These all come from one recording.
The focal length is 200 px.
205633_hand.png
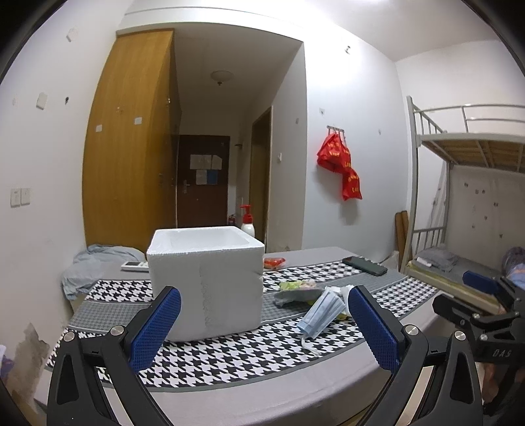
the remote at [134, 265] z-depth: 0.5 m
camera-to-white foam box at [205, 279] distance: 0.3 m
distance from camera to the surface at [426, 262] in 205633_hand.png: 1.2 m
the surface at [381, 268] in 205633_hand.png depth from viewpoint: 0.6 m
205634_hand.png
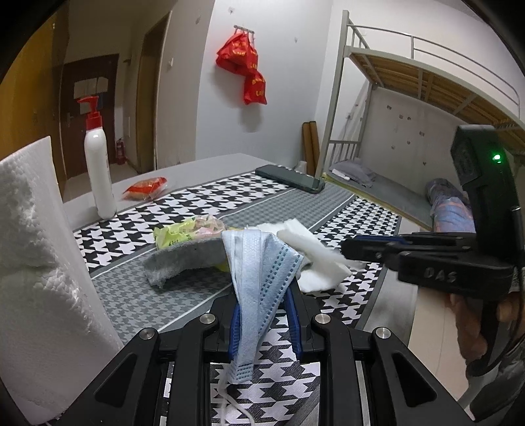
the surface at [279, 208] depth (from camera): 0.3 m
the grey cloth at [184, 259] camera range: 0.2 m
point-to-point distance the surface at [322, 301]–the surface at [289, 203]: 0.2 m
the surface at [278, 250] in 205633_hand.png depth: 2.2 m
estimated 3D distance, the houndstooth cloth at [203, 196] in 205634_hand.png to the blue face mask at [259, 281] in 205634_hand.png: 0.3 m
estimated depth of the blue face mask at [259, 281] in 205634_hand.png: 0.1 m
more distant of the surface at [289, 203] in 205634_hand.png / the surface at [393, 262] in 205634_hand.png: The surface at [289, 203] in 205634_hand.png
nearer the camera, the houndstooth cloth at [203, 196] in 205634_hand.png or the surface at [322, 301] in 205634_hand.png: The surface at [322, 301] in 205634_hand.png
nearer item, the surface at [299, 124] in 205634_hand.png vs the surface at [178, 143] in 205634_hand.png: The surface at [178, 143] in 205634_hand.png
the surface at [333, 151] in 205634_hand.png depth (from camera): 1.5 m
